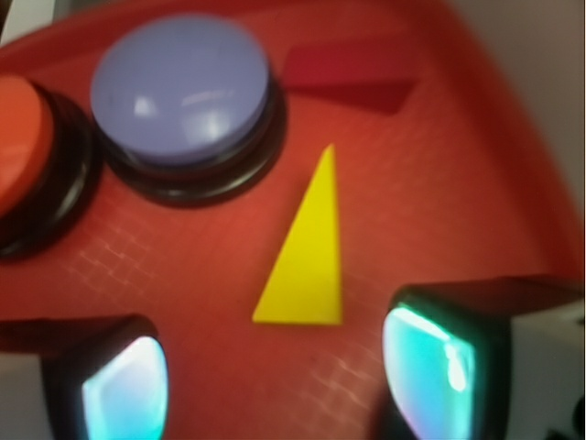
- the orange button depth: 0.105 m
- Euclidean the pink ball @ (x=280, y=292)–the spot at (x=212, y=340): Pink ball not found
